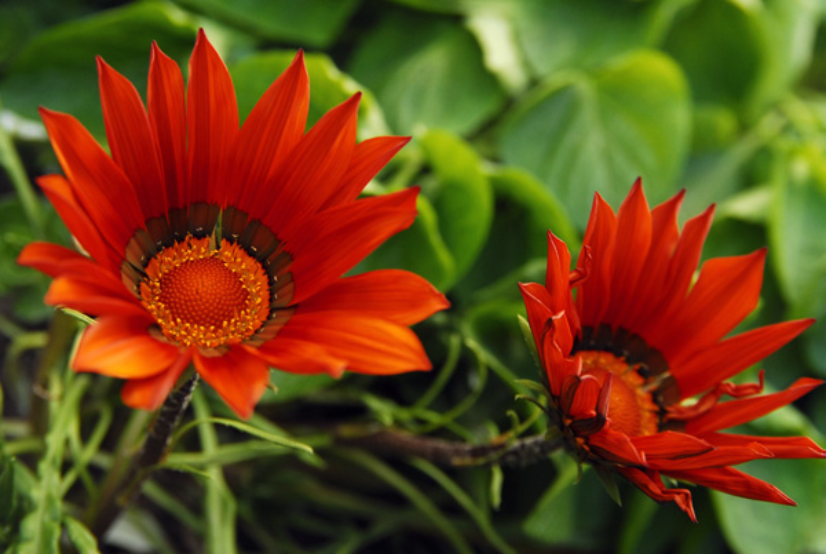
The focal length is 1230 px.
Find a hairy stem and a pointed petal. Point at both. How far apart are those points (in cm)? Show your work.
Hairy stem: pixel (143, 459), depth ≈ 22.6 cm
Pointed petal: pixel (209, 123), depth ≈ 21.2 cm
Gap across the image ≈ 6.1 cm
Depth gap = 22.6 - 21.2 = 1.4 cm
Distance = √(gap across the image² + depth gap²) = √(6.1² + 1.4²) = 6.3 cm
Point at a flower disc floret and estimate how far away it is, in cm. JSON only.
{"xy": [205, 294], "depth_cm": 22.0}
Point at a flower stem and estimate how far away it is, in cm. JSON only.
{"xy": [454, 448], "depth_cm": 26.0}
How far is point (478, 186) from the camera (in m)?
0.301
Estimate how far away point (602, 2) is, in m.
0.366
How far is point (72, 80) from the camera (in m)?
0.324
